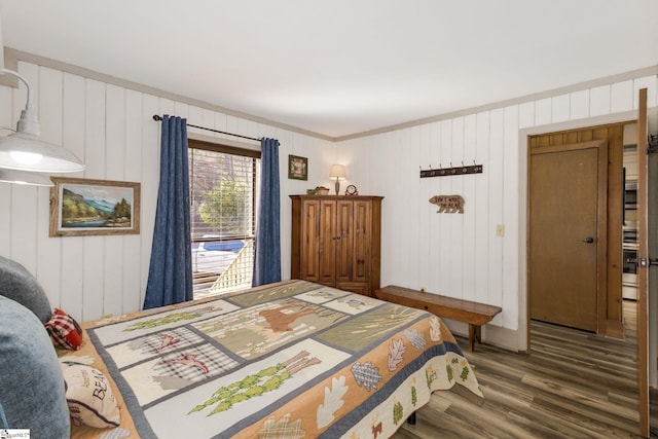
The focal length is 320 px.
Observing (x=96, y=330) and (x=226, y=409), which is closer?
(x=226, y=409)

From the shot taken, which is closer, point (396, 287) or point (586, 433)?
point (586, 433)

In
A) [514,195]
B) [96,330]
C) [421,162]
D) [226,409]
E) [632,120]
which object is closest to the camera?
[226,409]

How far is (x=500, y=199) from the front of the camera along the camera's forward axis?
3.34 m

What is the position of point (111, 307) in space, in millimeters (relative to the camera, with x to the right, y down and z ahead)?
(-1933, 786, 2805)

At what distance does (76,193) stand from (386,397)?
279 centimetres

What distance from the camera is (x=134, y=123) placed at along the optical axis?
2879 mm

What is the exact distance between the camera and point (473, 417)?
7.19 ft

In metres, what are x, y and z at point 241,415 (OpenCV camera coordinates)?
(-0.33, 0.73, 1.18)

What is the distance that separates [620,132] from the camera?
11.9 ft

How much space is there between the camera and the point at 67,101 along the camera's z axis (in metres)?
2.53

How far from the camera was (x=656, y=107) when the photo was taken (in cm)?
248

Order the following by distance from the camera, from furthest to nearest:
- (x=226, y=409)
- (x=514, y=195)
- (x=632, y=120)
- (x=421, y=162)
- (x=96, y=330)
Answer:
(x=421, y=162)
(x=514, y=195)
(x=632, y=120)
(x=96, y=330)
(x=226, y=409)

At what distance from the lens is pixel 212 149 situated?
3529mm

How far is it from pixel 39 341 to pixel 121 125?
99.3 inches

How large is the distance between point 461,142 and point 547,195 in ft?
4.93

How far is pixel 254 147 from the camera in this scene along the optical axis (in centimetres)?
385

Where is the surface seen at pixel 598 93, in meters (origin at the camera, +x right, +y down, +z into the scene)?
(2.38, -1.11, 2.78)

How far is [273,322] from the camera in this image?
2127 millimetres

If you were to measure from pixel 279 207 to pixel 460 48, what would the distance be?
253 cm

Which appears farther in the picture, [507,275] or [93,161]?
[507,275]

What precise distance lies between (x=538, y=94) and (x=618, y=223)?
6.15ft

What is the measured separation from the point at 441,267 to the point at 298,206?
6.36 ft
